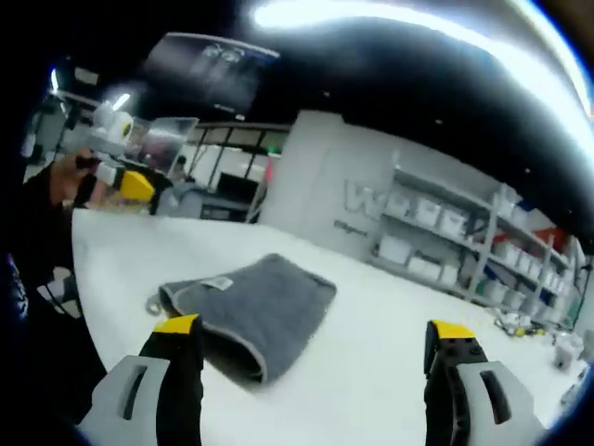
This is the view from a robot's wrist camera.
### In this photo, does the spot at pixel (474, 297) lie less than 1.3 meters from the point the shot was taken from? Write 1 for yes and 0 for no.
0

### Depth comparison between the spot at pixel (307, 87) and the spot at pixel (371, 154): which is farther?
It's the spot at pixel (371, 154).

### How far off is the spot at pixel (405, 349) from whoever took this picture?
Roughly 0.29 meters.

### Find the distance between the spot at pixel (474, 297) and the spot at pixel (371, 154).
Looks like 2.49 meters.

